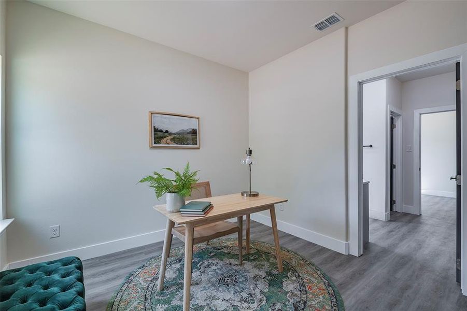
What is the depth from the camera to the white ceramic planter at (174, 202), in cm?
167.7
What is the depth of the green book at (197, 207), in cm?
168.1
